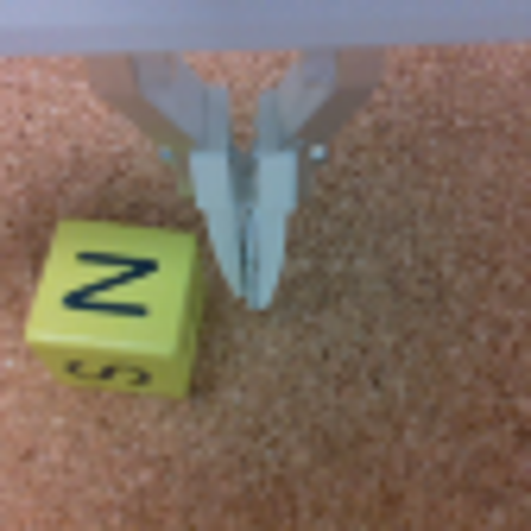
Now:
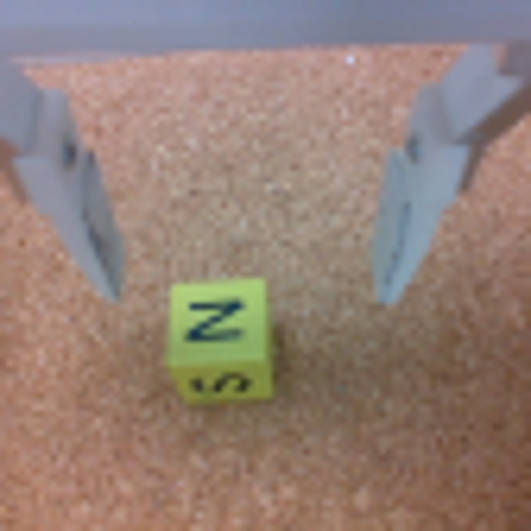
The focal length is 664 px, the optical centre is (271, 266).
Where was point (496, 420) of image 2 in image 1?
[26, 442]
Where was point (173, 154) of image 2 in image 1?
out of view
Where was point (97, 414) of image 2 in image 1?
out of view
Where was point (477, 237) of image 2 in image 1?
[49, 181]
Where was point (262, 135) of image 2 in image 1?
out of view
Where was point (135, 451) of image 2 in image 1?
out of view
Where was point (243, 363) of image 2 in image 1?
moved
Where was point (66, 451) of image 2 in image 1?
out of view
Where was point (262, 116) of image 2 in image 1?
out of view
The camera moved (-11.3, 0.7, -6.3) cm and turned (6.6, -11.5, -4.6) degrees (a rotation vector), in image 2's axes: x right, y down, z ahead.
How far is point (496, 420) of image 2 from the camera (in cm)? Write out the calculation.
In image 1: (26, 442)
Lens distortion: small
With the camera's turn undone = (26, 442) rotated by (-6.6, 11.5, 4.6) degrees = (147, 500)
Shift in x = 147 - 496 = -349 px
Pixels from centre = 147 - 271 = -124 px
Depth = (focal length * move right - pixels from centre * move ahead) / shift = (664 * (-11.3) - (-124) * (-6.3)) / (-349) = (-7503.2 - 781.2) / (-349) = -8284.4 / (-349) = 23.7 cm
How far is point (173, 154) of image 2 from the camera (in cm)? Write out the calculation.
In image 1: out of view, so can't triangulate
Depth: about 32.8 cm
